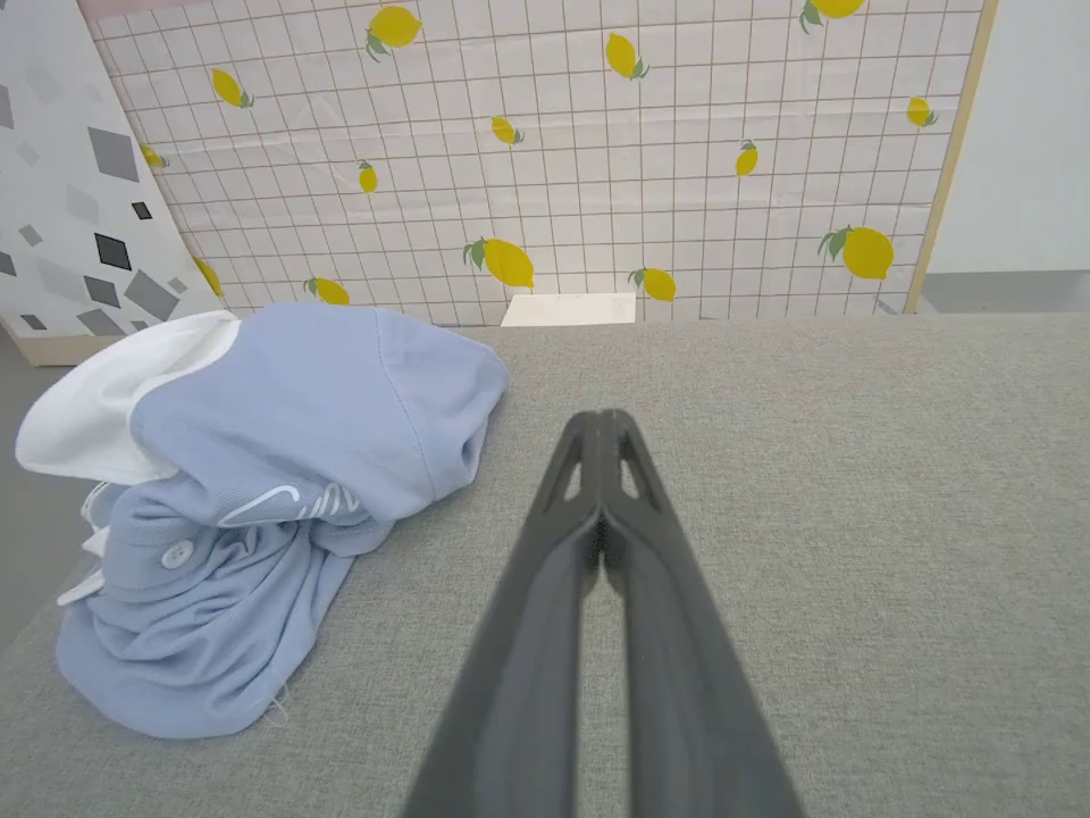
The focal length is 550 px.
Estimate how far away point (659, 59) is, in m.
0.739
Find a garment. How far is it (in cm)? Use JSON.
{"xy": [277, 487], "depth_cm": 21.6}
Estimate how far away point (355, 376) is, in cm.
25.6
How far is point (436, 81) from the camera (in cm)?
77.5
